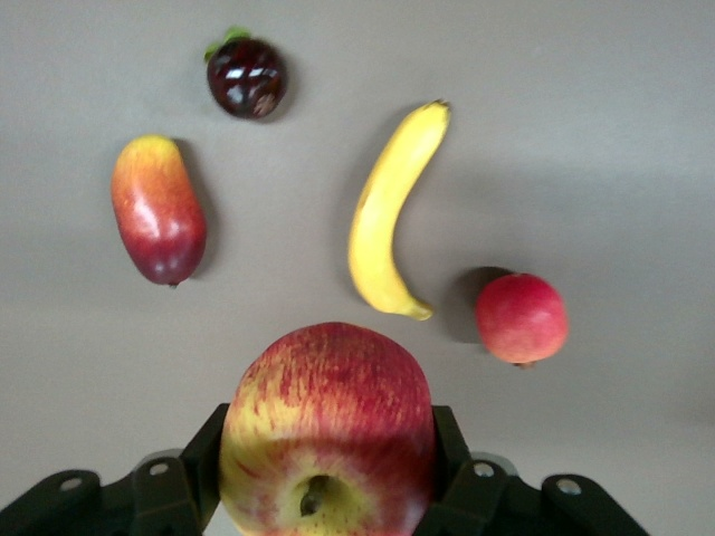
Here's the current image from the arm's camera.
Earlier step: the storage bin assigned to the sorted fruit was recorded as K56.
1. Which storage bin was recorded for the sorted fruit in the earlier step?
The storage bin recorded for the sorted fruit was K56.
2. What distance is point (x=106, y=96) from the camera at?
358 mm
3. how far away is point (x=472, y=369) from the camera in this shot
438 mm
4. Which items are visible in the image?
Apple, banana, mango-like fruit, round pinkish-red fruit, dark purple item with green top, black gripper
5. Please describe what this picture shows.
A black gripper holds a red and yellow apple above a plain grey surface on which several other fruits or fruit-like items are lying.
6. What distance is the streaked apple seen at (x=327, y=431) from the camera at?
112 mm
